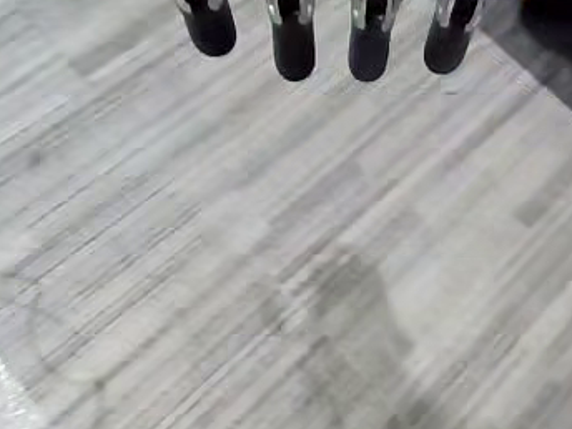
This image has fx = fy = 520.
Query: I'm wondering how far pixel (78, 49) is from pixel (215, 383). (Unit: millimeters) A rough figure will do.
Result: 466 millimeters.
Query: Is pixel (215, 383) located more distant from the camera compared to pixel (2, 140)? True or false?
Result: False.
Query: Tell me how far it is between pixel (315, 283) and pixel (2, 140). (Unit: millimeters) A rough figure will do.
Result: 420 millimeters.
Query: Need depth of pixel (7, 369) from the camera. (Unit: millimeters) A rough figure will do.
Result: 603 millimeters.
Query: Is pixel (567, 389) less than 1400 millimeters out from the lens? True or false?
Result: True.
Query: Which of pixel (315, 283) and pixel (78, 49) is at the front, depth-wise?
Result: Pixel (315, 283).
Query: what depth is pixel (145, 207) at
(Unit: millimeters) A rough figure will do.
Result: 649 millimeters.
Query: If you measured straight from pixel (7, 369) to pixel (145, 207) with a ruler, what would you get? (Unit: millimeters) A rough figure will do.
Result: 224 millimeters.
